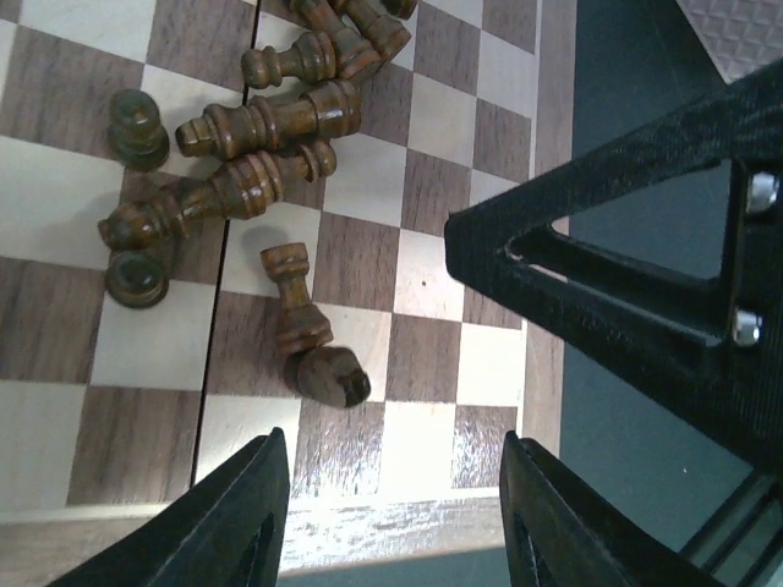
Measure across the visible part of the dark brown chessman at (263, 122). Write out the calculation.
Real span ≈ 5.5 cm
Opposite edges: (176, 140), (360, 104)
Apparent span = √((360 − 176)² + (140 − 104)²) = 187 px
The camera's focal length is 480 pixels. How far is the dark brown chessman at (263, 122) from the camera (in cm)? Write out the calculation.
Distance from the camera = focal length × real span / apparent span = 480 × 5.5 / 187 = 14.1 cm
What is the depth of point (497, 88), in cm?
20.0
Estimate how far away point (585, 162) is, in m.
0.088
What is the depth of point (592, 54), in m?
0.267
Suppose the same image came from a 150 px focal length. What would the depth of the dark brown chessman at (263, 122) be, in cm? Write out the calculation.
Distance from the camera = focal length × real span / apparent span = 150 × 5.5 / 187 = 4.4 cm
